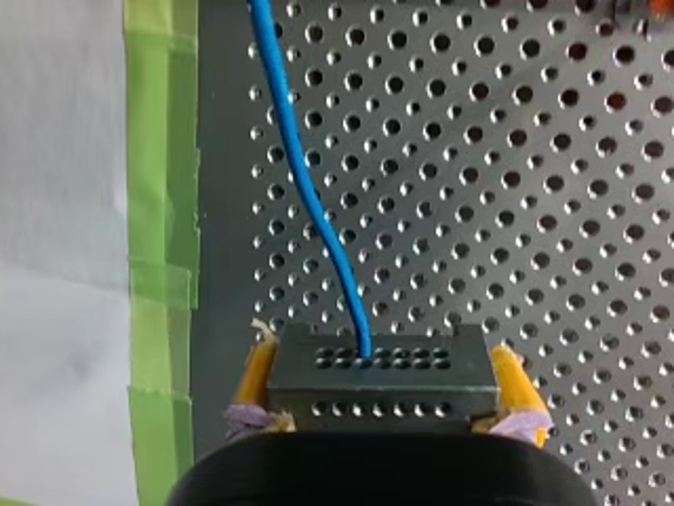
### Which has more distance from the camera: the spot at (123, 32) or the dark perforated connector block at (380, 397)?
the spot at (123, 32)

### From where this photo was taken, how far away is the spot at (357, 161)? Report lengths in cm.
32.6 cm

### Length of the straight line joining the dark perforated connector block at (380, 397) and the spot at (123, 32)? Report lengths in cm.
28.0 cm

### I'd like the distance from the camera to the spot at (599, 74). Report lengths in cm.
28.2 cm

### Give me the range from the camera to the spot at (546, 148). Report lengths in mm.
295 mm

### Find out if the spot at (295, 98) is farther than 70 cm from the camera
nope

